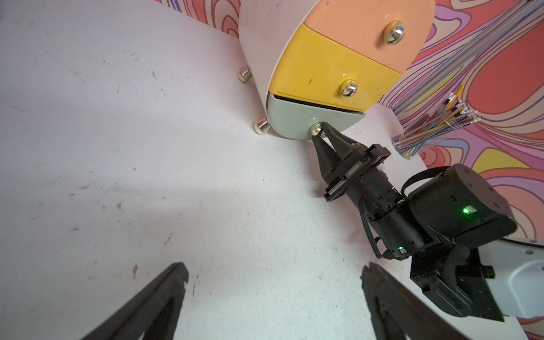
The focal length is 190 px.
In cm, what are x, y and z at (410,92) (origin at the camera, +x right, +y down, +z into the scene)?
(55.0, -27.8, 76.4)

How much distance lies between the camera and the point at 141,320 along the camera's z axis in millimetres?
67

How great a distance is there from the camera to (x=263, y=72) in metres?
0.249

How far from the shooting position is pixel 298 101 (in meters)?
0.267

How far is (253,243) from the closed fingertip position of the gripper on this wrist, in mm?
153

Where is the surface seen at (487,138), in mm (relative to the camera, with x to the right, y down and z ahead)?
(658, -79, 584)

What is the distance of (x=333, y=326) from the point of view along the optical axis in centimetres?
23.6

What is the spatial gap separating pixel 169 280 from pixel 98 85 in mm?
280

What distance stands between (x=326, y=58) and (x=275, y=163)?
0.164 metres

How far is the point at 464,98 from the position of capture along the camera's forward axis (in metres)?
0.644

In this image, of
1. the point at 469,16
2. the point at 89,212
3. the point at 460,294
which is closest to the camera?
the point at 89,212

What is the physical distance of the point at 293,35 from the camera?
19.1cm

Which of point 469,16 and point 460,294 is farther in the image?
point 469,16

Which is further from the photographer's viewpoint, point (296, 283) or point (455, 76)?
point (455, 76)

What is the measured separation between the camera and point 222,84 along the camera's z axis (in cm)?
35.9

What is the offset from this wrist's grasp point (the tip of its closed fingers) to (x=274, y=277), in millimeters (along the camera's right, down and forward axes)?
(1, 76, 137)

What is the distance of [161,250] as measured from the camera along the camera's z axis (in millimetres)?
193

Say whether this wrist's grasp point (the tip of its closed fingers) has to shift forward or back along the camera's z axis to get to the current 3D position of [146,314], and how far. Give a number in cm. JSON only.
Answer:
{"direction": "back", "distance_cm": 2.5}

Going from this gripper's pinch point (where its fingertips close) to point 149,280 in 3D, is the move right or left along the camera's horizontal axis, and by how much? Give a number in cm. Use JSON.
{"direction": "left", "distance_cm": 11.6}

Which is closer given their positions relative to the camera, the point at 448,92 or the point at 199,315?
the point at 199,315

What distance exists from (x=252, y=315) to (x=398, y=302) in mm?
180

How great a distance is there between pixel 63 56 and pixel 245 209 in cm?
29.5

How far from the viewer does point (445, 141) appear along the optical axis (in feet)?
2.217

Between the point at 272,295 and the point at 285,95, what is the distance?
22.9 cm

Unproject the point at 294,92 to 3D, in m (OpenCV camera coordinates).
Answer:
(0.027, -0.090, 0.247)

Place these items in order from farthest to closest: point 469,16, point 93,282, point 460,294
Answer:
point 469,16 > point 460,294 > point 93,282

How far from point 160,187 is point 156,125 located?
0.086 meters
